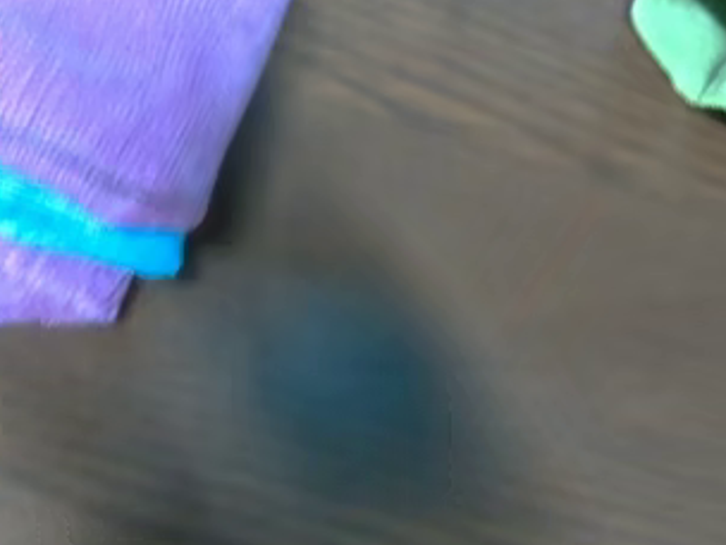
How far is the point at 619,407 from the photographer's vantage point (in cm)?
28.6

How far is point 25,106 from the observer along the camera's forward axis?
0.569ft

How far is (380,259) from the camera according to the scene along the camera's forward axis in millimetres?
286

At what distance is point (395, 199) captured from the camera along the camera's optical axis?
11.82 inches

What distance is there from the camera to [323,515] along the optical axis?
23.6 cm

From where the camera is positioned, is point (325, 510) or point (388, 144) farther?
point (388, 144)

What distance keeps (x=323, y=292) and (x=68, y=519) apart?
0.368 feet

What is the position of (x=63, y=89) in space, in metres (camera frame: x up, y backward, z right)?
(0.042, -0.177, -0.069)

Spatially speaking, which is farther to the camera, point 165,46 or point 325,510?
point 325,510

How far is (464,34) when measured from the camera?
1.162ft

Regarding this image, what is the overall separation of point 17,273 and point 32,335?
21 mm

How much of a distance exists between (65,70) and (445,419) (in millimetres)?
161

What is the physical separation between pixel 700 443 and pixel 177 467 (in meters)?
0.190

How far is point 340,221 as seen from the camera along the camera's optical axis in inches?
11.38

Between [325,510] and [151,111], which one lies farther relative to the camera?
[325,510]

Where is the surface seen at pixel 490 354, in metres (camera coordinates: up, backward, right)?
(-0.030, -0.280, 0.045)

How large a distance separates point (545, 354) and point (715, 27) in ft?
0.710

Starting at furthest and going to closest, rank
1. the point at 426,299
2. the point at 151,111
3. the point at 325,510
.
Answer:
1. the point at 426,299
2. the point at 325,510
3. the point at 151,111

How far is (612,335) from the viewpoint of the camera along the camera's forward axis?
0.300m

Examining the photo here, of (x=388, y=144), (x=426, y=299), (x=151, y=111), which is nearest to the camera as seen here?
(x=151, y=111)

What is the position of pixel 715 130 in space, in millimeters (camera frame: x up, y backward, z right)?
(65, -372, 161)

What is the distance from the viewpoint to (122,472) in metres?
0.225

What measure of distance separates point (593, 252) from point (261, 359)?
0.144 meters
